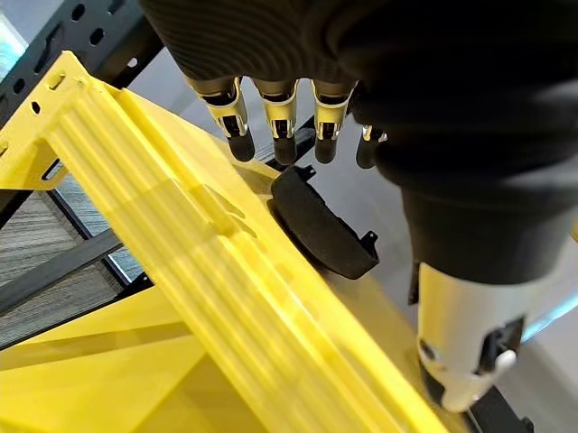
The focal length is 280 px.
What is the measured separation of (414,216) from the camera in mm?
65

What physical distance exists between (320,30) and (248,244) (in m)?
0.121

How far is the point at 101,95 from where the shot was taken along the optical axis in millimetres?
165

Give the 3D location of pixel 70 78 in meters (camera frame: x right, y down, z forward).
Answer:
(-0.133, -0.091, 0.166)

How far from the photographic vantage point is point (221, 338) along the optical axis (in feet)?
0.495

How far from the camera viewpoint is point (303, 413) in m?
0.142

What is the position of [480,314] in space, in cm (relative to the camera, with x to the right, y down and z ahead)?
(4.2, 1.9, 6.5)

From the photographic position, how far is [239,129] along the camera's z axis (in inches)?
6.19

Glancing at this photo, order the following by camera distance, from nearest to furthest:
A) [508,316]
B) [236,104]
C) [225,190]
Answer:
1. [508,316]
2. [236,104]
3. [225,190]

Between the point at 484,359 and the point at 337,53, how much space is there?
80mm

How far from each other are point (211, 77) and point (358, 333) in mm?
185

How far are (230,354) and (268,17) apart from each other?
0.476 feet

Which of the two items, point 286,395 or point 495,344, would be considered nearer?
point 495,344

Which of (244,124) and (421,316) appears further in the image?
(244,124)

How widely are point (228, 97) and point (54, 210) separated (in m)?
1.221

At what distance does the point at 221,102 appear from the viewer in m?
0.134

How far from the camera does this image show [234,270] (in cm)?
15.3

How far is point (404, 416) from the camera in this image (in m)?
0.157

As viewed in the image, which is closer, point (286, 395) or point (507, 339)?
point (507, 339)

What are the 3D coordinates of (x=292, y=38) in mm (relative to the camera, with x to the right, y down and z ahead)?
(-1, -47, 68)

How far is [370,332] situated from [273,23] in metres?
0.239

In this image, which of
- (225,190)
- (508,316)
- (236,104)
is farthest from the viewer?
(225,190)

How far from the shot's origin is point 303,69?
0.263 ft
